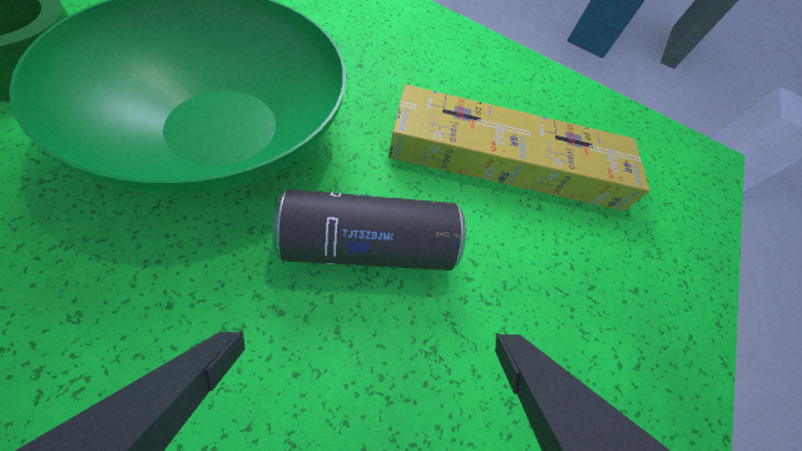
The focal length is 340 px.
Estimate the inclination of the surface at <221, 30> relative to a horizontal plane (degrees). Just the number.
45
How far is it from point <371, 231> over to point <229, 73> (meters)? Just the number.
0.24
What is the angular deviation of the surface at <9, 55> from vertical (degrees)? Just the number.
0
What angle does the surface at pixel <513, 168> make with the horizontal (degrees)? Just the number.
90
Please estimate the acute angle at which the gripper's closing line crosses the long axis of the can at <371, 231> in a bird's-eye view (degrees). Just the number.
1
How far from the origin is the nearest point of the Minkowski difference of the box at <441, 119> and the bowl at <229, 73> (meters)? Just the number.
0.05
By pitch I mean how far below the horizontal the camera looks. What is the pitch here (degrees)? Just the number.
58
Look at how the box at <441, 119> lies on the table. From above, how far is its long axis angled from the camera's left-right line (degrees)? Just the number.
9
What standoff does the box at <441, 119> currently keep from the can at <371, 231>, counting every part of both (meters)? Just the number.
0.06
